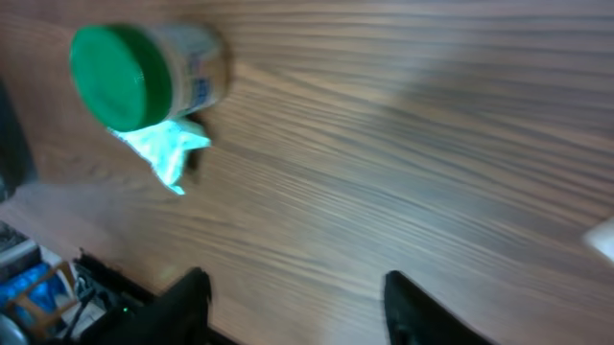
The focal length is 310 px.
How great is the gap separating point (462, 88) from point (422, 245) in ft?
0.386

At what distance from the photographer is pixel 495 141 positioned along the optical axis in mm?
185

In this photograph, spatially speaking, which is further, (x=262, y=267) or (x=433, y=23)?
(x=262, y=267)

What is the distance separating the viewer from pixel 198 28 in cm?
23.5

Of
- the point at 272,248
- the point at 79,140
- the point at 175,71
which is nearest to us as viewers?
the point at 175,71

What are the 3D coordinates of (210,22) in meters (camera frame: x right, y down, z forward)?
(-0.073, -0.116, 0.241)

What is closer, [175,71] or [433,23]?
[433,23]

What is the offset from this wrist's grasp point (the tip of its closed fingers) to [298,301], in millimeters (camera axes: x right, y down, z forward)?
(-5, 102, 230)

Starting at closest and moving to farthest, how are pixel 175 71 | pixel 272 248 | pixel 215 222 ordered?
pixel 175 71 → pixel 272 248 → pixel 215 222

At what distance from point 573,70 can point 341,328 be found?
280 millimetres

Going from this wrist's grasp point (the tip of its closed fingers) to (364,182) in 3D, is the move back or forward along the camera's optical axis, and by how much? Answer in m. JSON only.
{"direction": "forward", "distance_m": 0.141}

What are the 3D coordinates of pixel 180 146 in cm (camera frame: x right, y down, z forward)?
(-10.5, -2.1, 26.4)

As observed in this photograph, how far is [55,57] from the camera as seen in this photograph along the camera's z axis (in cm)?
34.8

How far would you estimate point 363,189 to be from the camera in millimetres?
239

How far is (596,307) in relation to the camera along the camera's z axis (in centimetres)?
19.7

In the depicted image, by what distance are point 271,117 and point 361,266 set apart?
0.149 meters

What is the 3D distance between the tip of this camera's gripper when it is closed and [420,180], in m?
0.148

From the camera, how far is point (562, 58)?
0.157 metres

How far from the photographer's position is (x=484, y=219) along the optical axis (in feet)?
0.677

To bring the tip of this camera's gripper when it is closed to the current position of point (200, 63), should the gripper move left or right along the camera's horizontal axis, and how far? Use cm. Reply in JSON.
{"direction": "left", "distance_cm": 7.3}

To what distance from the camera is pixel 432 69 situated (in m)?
0.186

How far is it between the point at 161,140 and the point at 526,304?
315mm

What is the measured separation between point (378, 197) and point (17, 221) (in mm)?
732

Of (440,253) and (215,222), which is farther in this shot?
(215,222)

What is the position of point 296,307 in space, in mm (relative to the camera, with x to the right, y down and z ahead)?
(-8, 145, 330)

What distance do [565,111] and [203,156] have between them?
275 millimetres

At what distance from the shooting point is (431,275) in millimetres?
242
